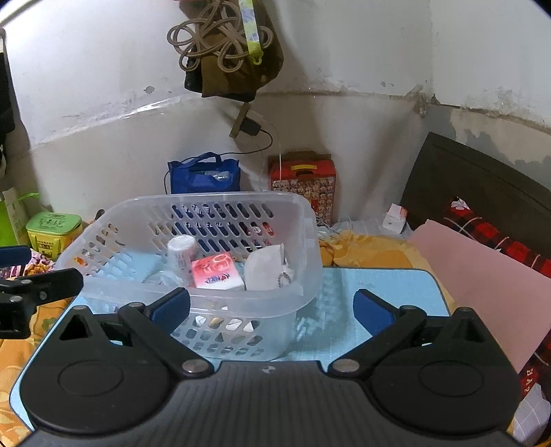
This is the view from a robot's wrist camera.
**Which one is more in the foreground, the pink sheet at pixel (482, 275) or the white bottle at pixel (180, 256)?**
white bottle

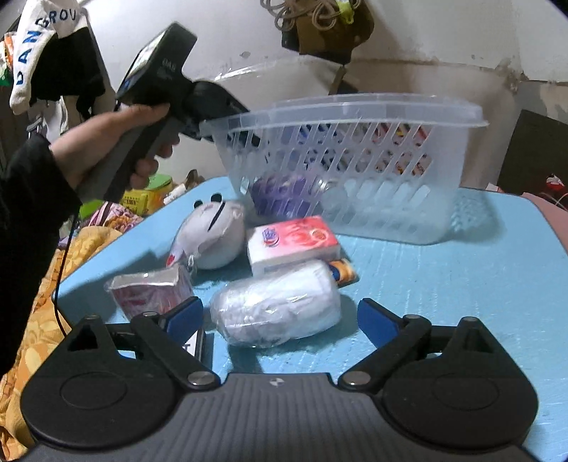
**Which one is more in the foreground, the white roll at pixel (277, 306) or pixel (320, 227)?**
white roll at pixel (277, 306)

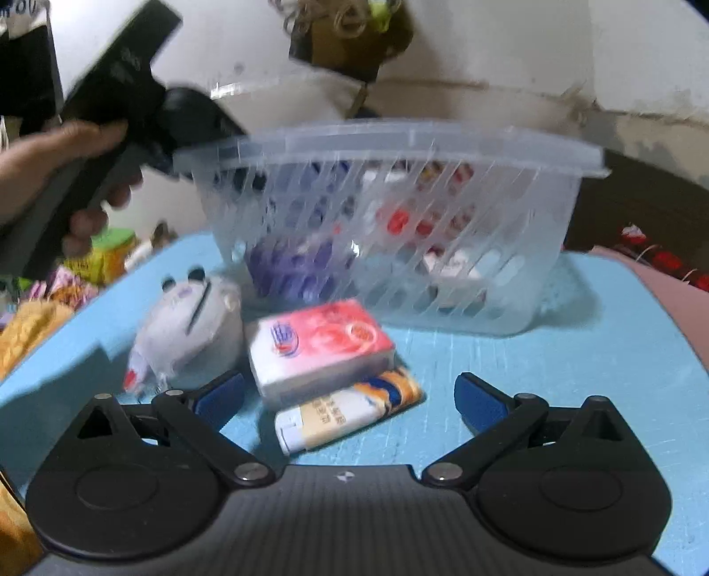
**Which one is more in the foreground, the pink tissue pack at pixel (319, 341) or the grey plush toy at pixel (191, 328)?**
grey plush toy

